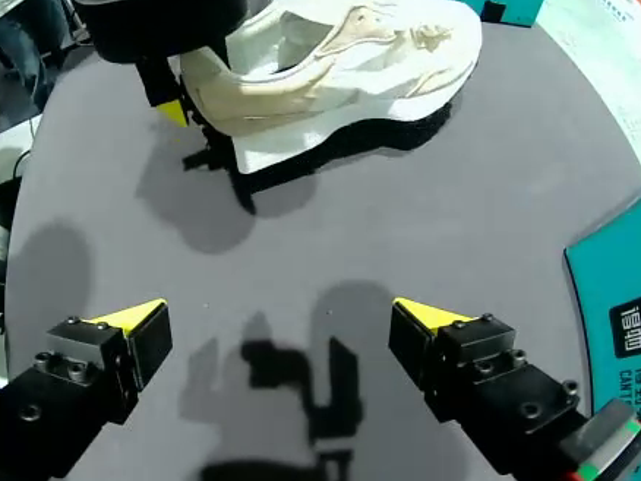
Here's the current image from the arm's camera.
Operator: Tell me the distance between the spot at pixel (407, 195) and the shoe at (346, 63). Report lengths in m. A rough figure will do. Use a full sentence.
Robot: A string stretched from the spot at pixel (407, 195) to the shoe at (346, 63) would measure 0.13 m.
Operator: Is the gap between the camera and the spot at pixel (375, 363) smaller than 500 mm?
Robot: yes
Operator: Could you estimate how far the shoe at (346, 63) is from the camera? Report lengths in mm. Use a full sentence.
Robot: From the lens, the shoe at (346, 63) is about 193 mm away.
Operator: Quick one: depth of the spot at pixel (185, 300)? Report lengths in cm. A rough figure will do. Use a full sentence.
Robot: From where the picture was taken, the spot at pixel (185, 300) is about 24 cm away.
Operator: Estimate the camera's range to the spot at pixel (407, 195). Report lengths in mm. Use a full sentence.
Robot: The z-distance from the camera to the spot at pixel (407, 195) is 277 mm.
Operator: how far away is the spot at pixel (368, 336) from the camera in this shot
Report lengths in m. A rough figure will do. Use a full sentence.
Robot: The spot at pixel (368, 336) has a depth from the camera of 0.24 m.
